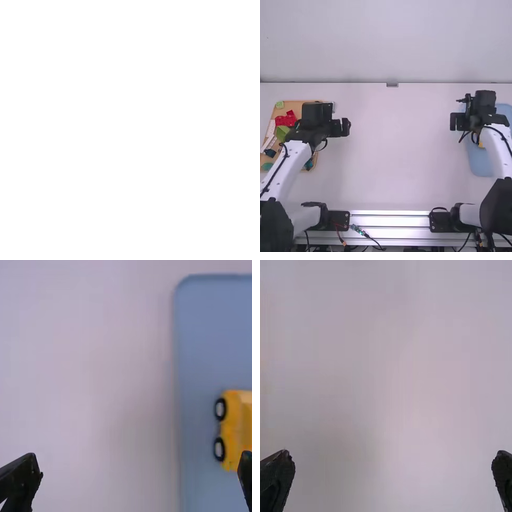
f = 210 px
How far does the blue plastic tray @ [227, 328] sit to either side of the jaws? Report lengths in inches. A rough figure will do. 5 inches right
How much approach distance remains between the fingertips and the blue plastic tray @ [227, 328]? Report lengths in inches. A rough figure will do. 8 inches
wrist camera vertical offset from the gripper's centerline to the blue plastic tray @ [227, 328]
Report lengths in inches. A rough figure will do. 1 inch up
